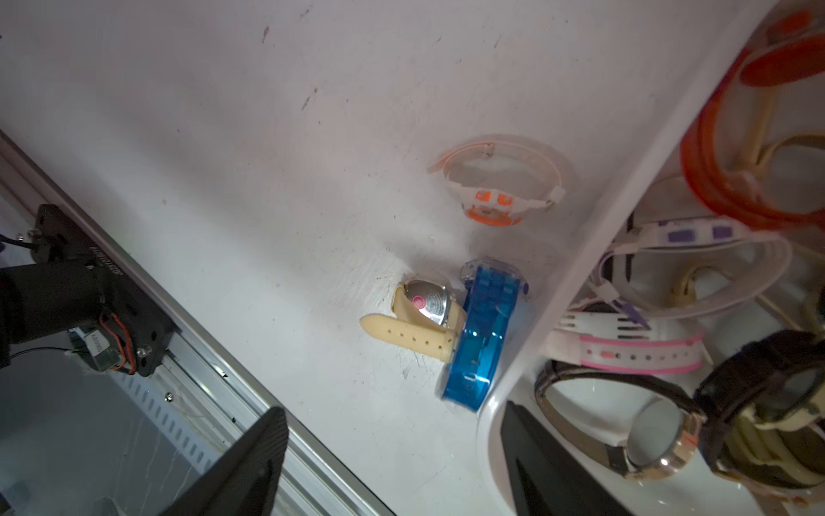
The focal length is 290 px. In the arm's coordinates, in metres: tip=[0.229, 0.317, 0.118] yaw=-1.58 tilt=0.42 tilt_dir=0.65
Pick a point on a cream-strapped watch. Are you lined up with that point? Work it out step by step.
Cream-strapped watch: at (419, 322)
Where the gripper would land: (430, 347)
Offset right in the image ≈ -0.007 m
Offset up in the image ≈ 0.012 m
Image right, in the arm's axes = (cos(yaw), sin(yaw)) = (cos(-1.58), sin(-1.58)) = (-0.009, -1.000)
Image up, in the arm's axes = (-sin(yaw), cos(yaw)) = (1.000, -0.009)
Move = offset right · image right + offset up · image up = -0.007 · (-0.009, -1.000) + 0.012 · (1.000, -0.009) = (0.012, 0.007) m
New position = tip + move = (0.229, 0.317) + (0.012, 0.007) = (0.241, 0.324) m
Distance to move = √(0.012² + 0.007²) = 0.014 m
Lined up (within 0.02 m)? 0.014 < 0.02, so yes
